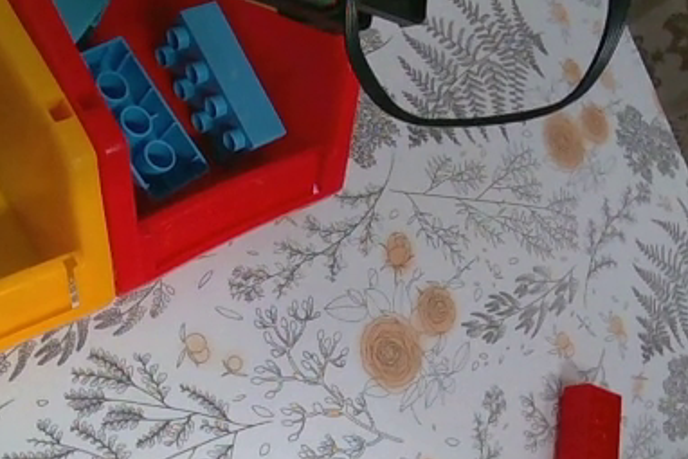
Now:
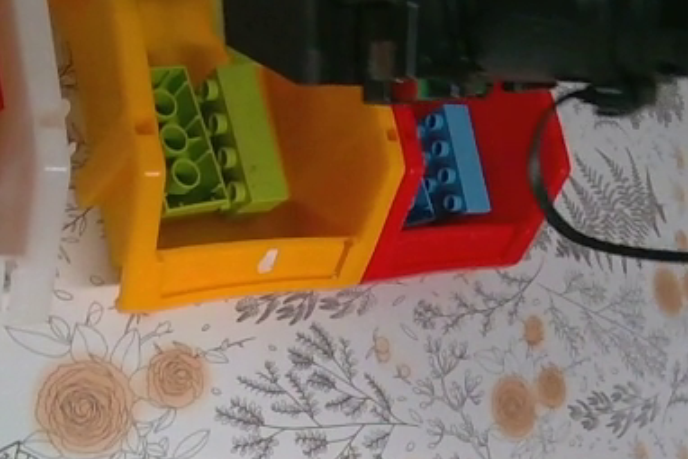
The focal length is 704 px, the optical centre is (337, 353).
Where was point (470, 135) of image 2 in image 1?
[233, 42]
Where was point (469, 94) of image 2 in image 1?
moved
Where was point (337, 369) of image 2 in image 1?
[141, 395]
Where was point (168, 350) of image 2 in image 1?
out of view
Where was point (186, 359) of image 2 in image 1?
out of view
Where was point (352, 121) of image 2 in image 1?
[8, 103]
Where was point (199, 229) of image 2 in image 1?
out of view
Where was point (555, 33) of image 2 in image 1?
moved
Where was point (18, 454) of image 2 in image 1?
out of view
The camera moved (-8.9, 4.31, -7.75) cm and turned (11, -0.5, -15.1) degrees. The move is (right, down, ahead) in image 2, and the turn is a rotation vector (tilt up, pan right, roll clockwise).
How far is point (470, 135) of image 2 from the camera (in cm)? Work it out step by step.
In image 1: (233, 42)
Lens distortion: small
Corrected for the turn = (233, 42) rotated by (-11, 0.5, 15.1) degrees = (308, 177)
Disparity in x = 308 - 470 = -162 px
Pixels from centre = 308 - 337 = -29 px
Depth = (focal length * move right - pixels from centre * move ahead) / disparity = (704 * (-8.9) - (-29) * (-7.75)) / (-162) = (-6265.6 - 224.75) / (-162) = -6490.35 / (-162) = 40.1 cm
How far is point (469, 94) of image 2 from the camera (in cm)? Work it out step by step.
In image 1: it moved, so can't triangulate
Estimated depth: about 19.4 cm
